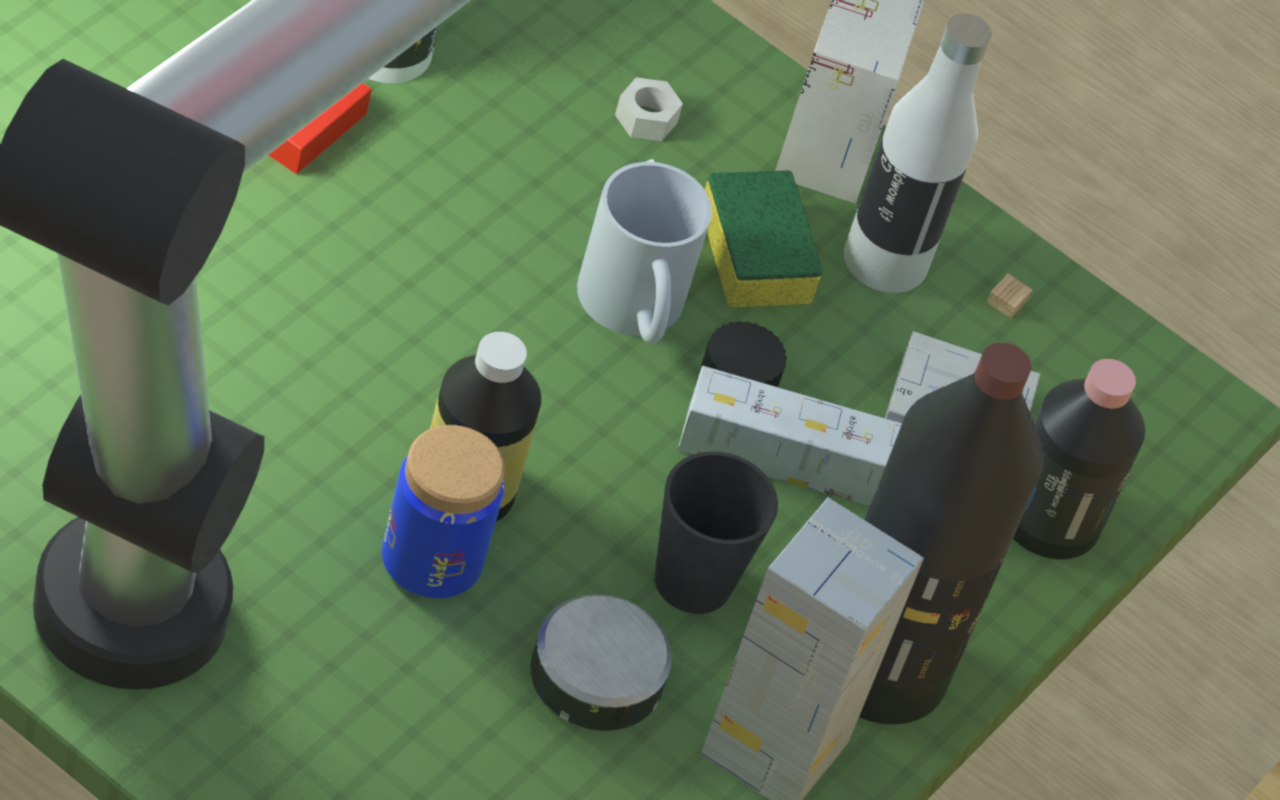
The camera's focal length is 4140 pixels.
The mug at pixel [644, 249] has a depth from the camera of 8.9 ft.
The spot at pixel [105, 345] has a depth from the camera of 7.2 ft.
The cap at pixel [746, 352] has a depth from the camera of 9.0 ft.
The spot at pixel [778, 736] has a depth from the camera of 8.3 ft.
